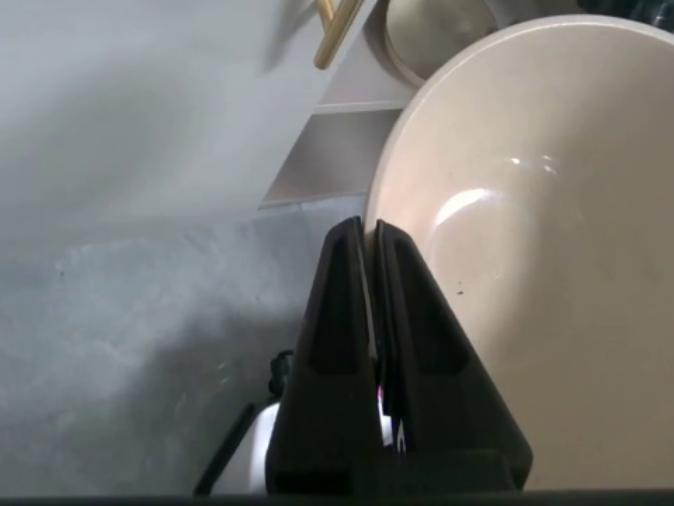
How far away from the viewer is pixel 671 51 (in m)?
0.133

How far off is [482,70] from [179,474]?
2.572 ft

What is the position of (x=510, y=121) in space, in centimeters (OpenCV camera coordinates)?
(6.0, -4.5, 15.7)

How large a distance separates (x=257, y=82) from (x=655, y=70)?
11.03 inches

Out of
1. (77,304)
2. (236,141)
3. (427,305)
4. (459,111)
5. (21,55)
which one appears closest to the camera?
(427,305)

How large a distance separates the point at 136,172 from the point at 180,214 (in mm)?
178

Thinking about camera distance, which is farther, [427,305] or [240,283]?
[240,283]

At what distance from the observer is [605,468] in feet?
0.467

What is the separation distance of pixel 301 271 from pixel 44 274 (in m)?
0.414

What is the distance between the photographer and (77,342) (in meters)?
0.689

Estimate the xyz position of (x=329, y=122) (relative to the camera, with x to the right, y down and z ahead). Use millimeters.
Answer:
(-12, -192, 676)

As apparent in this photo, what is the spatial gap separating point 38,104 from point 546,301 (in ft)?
1.107

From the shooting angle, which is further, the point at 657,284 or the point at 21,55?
the point at 21,55

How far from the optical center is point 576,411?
0.523ft

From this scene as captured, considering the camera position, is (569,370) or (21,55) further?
(21,55)

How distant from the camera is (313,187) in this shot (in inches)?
26.14

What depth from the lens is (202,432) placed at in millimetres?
748

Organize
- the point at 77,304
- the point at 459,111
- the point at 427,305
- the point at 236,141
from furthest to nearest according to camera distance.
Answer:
the point at 77,304 → the point at 236,141 → the point at 459,111 → the point at 427,305

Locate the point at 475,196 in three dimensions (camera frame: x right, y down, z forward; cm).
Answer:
(5.3, -2.2, 17.5)

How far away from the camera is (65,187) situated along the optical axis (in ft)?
1.458

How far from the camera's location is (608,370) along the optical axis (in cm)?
16.5

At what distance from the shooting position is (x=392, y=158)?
0.379ft

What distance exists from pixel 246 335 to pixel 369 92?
0.494m
